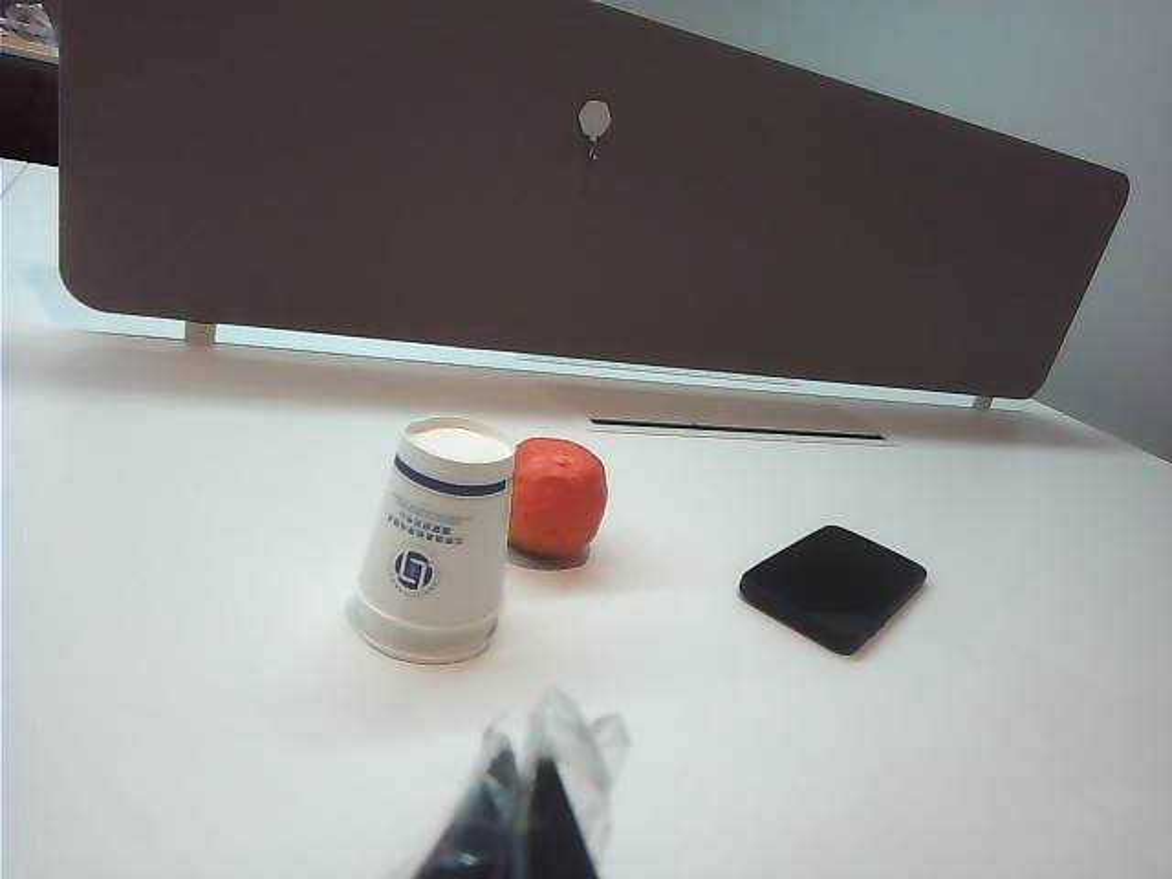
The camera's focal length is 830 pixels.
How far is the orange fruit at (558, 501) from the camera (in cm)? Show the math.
True span ~ 7.1 cm
Opposite edges: (554, 558), (564, 439)
Apparent span = sqrt((564 - 554)**2 + (558 - 439)**2) = 119 px
Depth = focal length * true span / apparent span = 830 * 7.1 / 119 = 49.5 cm
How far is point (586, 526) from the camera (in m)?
0.492
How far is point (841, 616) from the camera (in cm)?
50.7
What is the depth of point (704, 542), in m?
0.580
